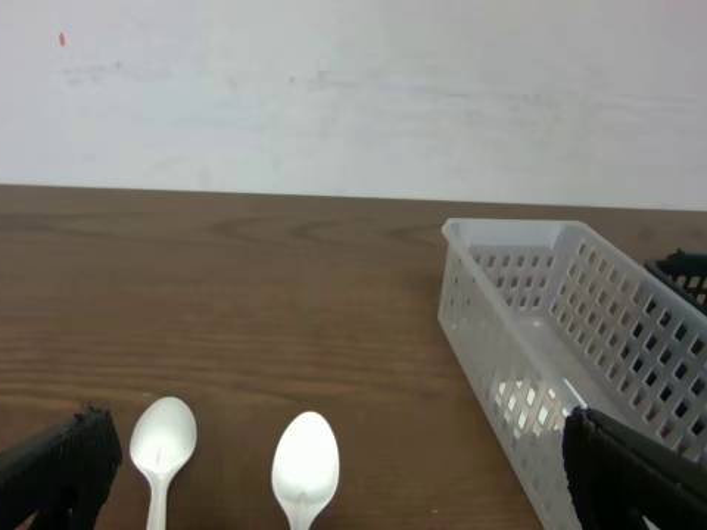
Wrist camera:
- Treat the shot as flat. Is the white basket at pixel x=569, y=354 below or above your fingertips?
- above
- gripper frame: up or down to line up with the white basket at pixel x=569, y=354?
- down
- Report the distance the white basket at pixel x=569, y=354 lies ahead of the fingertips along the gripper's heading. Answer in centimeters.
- 25.2cm
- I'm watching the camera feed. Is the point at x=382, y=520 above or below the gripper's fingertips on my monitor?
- below
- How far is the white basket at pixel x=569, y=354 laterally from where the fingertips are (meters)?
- 0.194m to the right
